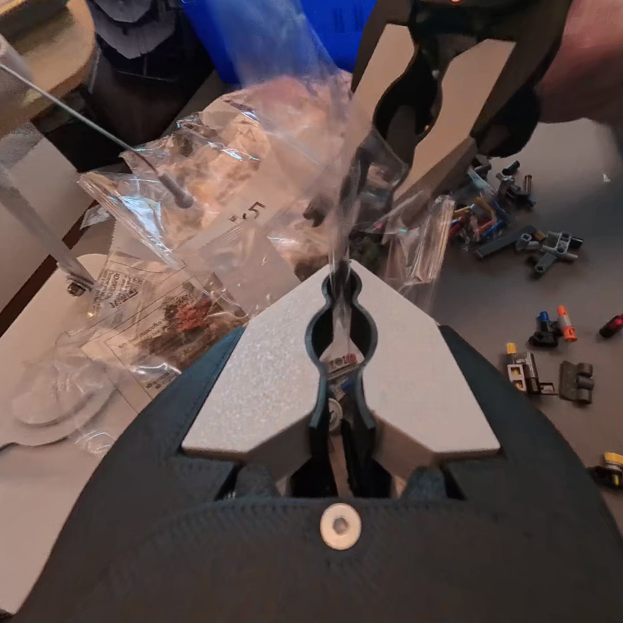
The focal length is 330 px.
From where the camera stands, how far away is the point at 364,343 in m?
0.104

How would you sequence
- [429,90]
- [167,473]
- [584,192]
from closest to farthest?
1. [167,473]
2. [429,90]
3. [584,192]

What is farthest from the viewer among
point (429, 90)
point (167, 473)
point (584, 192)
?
point (584, 192)

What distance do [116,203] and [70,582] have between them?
27.0 cm

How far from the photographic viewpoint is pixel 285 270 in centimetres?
23.9

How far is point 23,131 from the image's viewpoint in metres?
0.525

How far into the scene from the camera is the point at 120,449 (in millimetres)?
69

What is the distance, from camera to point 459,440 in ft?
0.208

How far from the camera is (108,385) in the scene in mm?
245

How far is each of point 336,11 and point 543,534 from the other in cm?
48.1

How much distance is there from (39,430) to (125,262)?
5.01 inches

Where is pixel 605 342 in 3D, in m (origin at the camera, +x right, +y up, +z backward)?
(0.193, -0.020, -0.197)

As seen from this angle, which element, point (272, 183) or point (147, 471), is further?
point (272, 183)

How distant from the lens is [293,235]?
9.86 inches

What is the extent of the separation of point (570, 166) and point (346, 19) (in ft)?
0.966

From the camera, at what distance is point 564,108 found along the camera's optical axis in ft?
0.606

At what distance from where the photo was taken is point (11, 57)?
14.1 centimetres

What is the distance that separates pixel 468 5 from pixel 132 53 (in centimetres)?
39.0

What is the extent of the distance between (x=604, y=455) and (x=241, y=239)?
266mm

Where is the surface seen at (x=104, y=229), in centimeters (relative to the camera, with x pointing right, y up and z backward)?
(-20.3, 8.4, -35.0)

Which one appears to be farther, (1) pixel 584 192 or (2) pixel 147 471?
(1) pixel 584 192

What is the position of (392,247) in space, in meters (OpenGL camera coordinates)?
(0.042, 0.033, -0.163)
